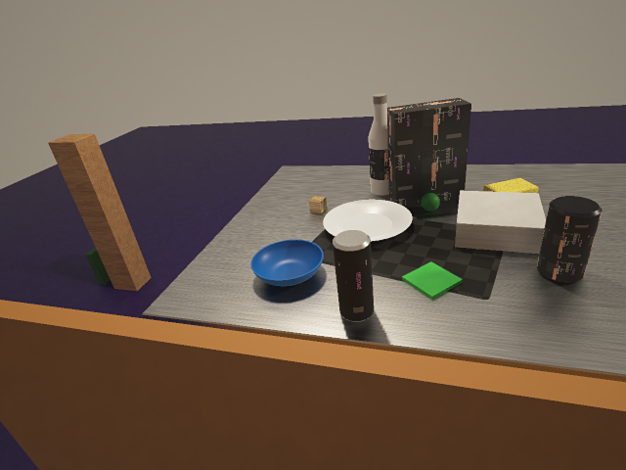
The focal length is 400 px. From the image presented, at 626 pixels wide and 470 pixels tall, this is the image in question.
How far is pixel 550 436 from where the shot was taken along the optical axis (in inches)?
9.06

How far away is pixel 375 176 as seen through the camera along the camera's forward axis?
37.54 inches

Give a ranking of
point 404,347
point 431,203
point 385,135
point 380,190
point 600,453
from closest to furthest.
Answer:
point 600,453 → point 404,347 → point 431,203 → point 385,135 → point 380,190

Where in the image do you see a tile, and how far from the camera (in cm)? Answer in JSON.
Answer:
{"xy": [431, 280], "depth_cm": 65.0}

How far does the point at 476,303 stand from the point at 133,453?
0.49 metres

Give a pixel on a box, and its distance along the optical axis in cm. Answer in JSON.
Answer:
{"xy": [427, 150], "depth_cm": 84.4}

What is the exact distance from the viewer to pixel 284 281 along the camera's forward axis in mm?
653

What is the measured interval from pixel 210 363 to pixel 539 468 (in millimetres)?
226

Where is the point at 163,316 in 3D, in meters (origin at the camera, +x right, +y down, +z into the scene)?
(-0.250, 0.137, 0.662)

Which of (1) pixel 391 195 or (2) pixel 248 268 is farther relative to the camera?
(1) pixel 391 195

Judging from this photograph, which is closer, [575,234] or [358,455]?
[358,455]

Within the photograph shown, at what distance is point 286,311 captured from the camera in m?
0.64

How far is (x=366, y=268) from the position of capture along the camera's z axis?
55.0 centimetres

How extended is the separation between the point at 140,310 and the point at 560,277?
80.71 inches

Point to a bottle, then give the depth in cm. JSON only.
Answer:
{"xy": [379, 147], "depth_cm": 91.1}

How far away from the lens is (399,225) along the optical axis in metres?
0.81

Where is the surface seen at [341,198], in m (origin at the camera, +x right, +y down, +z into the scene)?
(0.072, -0.091, 0.982)

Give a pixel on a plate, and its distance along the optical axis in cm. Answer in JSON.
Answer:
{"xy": [369, 218], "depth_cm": 86.4}

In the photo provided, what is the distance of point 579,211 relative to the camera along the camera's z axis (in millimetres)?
564

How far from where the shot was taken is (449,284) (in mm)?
636

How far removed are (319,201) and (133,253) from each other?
5.620ft
